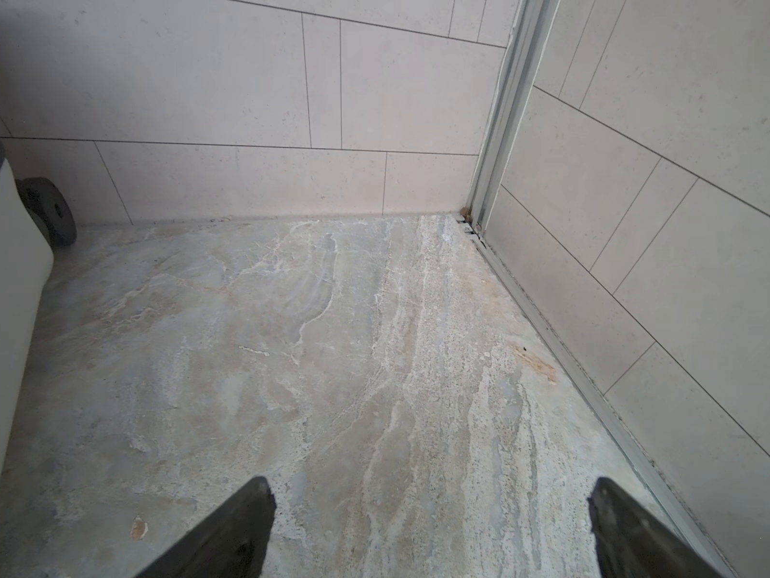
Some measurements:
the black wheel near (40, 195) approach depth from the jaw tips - 0.251 m
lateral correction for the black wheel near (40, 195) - left
